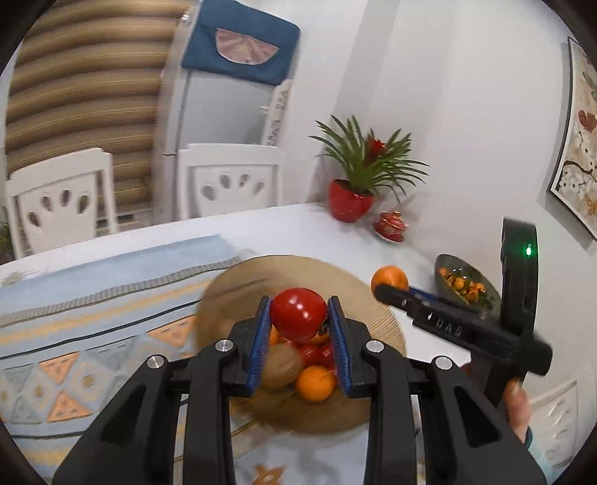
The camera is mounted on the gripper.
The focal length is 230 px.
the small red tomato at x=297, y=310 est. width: 3 cm.
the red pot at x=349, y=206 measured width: 13 cm.
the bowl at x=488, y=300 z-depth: 47 cm.
